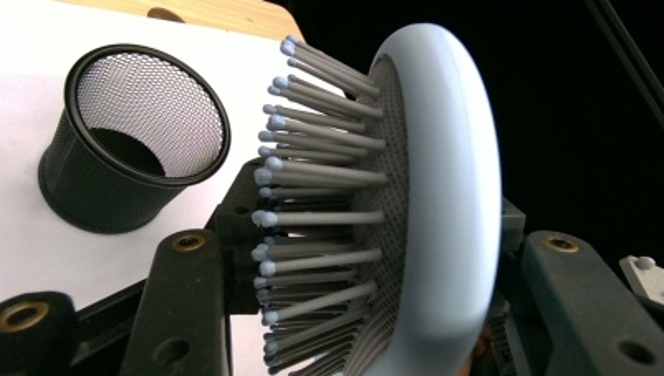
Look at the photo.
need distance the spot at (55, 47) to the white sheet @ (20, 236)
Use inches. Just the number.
6.0
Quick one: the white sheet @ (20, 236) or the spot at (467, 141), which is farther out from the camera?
white sheet @ (20, 236)
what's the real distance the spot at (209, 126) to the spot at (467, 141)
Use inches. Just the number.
8.2
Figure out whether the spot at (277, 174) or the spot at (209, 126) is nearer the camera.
spot at (277, 174)
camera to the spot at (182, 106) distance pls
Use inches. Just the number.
9.6
